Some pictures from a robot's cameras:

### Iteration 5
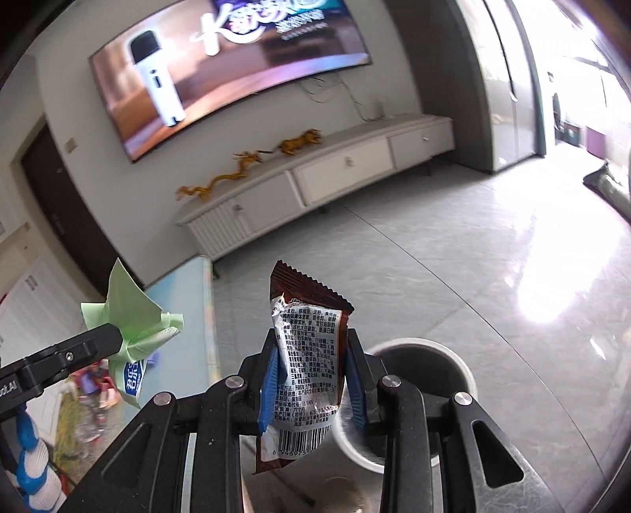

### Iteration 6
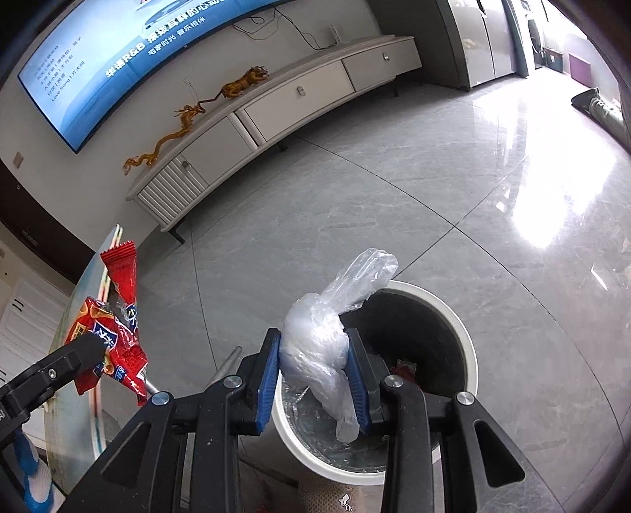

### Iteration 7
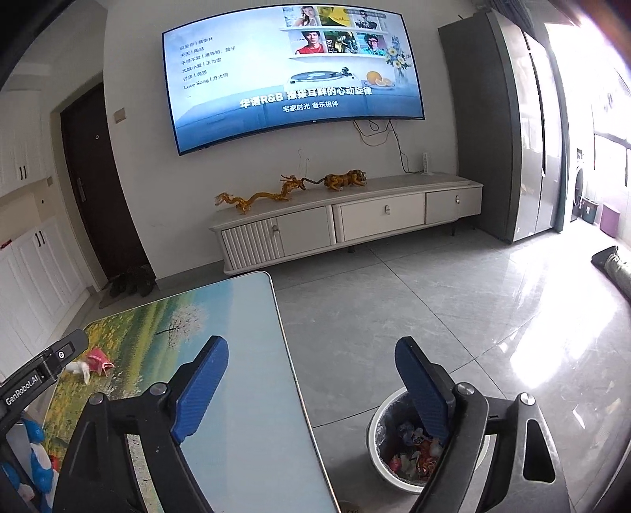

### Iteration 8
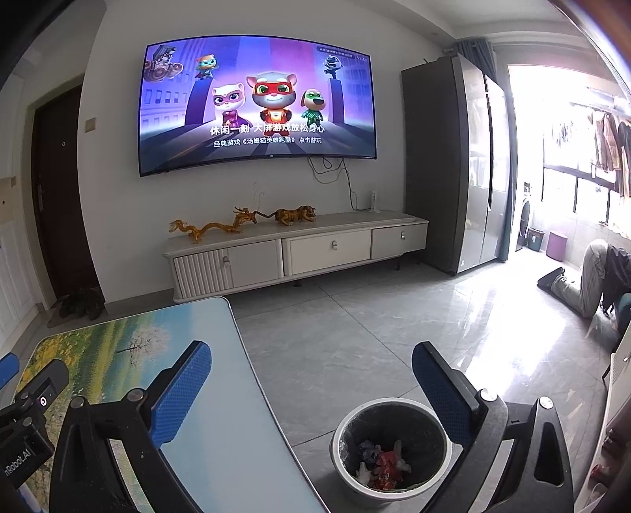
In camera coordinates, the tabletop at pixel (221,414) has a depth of 254 millimetres.
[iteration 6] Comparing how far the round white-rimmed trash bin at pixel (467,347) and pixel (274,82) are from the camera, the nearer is the round white-rimmed trash bin at pixel (467,347).
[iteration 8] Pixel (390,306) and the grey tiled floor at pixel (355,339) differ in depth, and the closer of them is the grey tiled floor at pixel (355,339).
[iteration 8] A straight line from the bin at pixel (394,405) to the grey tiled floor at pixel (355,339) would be 608 millimetres long.
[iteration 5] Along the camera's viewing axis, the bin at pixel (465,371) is 318 millimetres out.
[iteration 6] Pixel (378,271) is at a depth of 149 millimetres.
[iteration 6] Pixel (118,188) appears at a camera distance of 987 millimetres.
